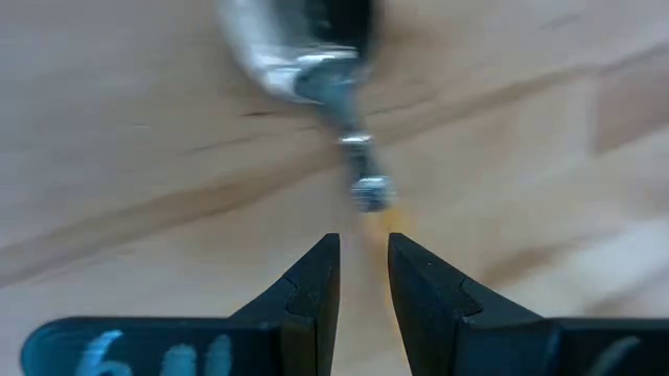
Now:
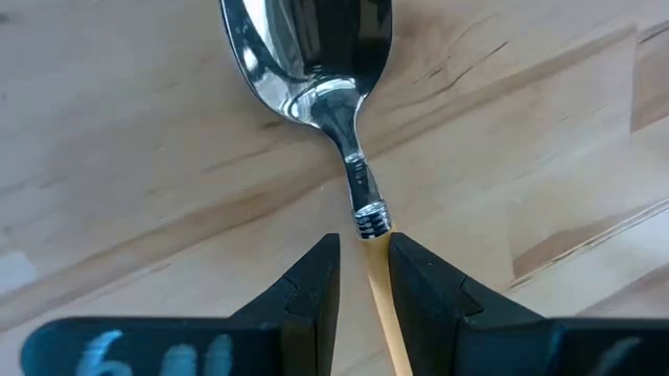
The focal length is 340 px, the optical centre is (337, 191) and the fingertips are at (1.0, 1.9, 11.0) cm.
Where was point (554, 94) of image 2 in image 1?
[523, 116]
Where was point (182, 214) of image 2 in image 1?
[156, 196]
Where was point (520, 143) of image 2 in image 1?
[493, 159]
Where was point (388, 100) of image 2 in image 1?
[372, 103]
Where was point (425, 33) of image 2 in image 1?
[408, 44]
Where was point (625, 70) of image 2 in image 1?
[582, 104]
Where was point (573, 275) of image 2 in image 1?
[536, 293]
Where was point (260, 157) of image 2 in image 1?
[244, 143]
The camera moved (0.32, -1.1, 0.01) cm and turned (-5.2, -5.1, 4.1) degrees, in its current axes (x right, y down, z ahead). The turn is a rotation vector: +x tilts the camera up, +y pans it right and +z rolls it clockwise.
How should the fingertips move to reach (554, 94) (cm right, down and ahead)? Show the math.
Same point in image 1: (523, 116)
Lens distortion: small
Without the rotation = (523, 116) rotated by (5.2, 5.1, -4.1) degrees = (563, 62)
Parallax in y = 62 - 94 = -32 px
Pixels from centre = 62 - 191 = -129 px
Depth = (focal length · move down - pixels from centre · move ahead) / parallax = (340 · (-1.1) - (-129) · 0.01) / (-32) = (-374 - (-1.29)) / (-32) = -372.71 / (-32) = 11.6 cm
Right of the camera = (x - centre x) · depth / focal length = (554 - 337) · 11.6 / 340 = 7.4 cm
Down from the camera = (y - centre y) · depth / focal length = (94 - 191) · 11.6 / 340 = -3.3 cm
From the fingertips = (right, down, depth) - fingertips = (7.4, -3.3, 11.6) - (1.0, 1.9, 11.0) = (6.4, -5.2, 0.6) cm
Would the fingertips close on that exact spot? no
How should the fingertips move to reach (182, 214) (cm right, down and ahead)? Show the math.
Same point in image 1: (156, 196)
Lens distortion: small
Without the rotation = (156, 196) rotated by (5.2, 5.1, -4.1) degrees = (193, 177)
Parallax in y = 177 - 214 = -37 px
Pixels from centre = 177 - 191 = -14 px
Depth = (focal length · move down - pixels from centre · move ahead) / parallax = (340 · (-1.1) - (-14) · 0.01) / (-37) = (-374 - (-0.14)) / (-37) = -373.86 / (-37) = 10.1 cm
Right of the camera = (x - centre x) · depth / focal length = (182 - 337) · 10.1 / 340 = -4.6 cm
Down from the camera = (y - centre y) · depth / focal length = (214 - 191) · 10.1 / 340 = 0.7 cm
From the fingertips = (right, down, depth) - fingertips = (-4.6, 0.7, 10.1) - (1.0, 1.9, 11.0) = (-5.6, -1.2, -0.9) cm
Would the fingertips close on that exact spot? no
